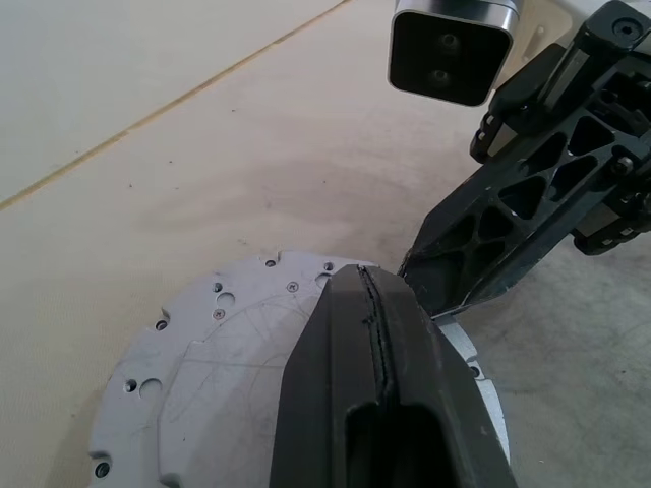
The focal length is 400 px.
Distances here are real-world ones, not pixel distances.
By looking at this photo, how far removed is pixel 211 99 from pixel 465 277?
197 millimetres

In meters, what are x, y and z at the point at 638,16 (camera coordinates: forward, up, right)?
(0.097, 0.057, 0.077)

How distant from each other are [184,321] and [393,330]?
0.200 ft

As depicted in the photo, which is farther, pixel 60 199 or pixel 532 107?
pixel 60 199

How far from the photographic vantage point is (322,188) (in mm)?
190

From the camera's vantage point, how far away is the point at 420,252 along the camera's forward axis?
0.098 metres

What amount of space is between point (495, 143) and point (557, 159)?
0.074ft

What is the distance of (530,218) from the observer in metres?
0.095

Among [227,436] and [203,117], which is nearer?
[227,436]

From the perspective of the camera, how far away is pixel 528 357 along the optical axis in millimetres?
131

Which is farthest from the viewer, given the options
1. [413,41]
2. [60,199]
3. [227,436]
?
[60,199]

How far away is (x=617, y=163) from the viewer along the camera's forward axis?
0.096 metres

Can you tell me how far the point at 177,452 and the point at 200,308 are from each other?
0.038 meters

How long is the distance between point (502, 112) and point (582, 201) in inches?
1.30

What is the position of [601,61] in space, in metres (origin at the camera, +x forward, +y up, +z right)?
(0.099, 0.047, 0.070)

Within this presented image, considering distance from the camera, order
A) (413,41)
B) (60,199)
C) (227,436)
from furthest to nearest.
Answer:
1. (60,199)
2. (413,41)
3. (227,436)

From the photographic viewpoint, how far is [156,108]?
0.729ft

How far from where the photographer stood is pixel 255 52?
0.931 ft

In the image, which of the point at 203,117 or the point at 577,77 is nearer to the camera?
the point at 577,77

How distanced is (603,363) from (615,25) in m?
0.103

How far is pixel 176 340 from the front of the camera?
0.342 feet

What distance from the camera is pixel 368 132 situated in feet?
0.728

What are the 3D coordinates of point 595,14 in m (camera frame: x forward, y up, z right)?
(0.101, 0.059, 0.069)
